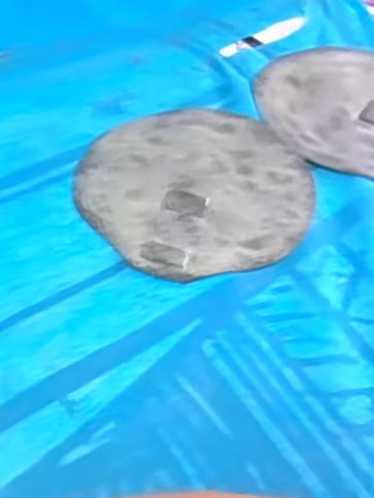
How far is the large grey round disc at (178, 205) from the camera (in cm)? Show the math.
Endpoints: (72, 194), (314, 194)
Physical span: about 15.5 cm
Apparent span = 314 - 72 = 242 px
Focal length: about 740 px
Depth = focal length * physical span / apparent span = 740 * 15.5 / 242 = 47.4 cm
